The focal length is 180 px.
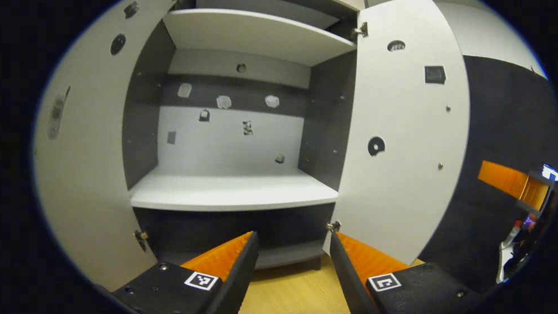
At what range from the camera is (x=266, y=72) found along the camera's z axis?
0.52 m

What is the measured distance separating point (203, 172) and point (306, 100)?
0.42 m

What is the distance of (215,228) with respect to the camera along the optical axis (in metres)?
0.46

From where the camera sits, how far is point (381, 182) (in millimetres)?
274

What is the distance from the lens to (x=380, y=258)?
0.09m

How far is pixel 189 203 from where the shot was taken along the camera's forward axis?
0.27 m

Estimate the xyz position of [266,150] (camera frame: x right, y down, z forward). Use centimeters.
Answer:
(-4.1, -2.4, 58.0)

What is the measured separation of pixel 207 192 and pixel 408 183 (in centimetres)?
35.8

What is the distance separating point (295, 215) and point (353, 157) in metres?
0.34

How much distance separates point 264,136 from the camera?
56.9 cm

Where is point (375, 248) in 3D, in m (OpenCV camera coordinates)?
(0.169, 0.189, 0.251)

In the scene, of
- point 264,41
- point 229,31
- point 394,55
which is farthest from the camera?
point 264,41

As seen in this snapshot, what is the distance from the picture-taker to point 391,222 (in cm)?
23.5

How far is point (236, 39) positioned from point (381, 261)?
22.51 inches

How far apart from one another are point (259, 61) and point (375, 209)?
56.8 centimetres

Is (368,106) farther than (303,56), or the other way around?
(303,56)

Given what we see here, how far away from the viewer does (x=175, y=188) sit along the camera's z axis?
0.32m

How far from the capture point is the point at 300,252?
392 mm

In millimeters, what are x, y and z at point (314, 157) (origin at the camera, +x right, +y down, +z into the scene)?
(104, 1, 523)

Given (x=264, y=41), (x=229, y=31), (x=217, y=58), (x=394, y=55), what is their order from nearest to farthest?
(x=394, y=55), (x=229, y=31), (x=264, y=41), (x=217, y=58)

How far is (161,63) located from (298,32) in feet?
1.16

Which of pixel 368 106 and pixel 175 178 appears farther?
pixel 175 178

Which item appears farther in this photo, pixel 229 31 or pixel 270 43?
pixel 270 43
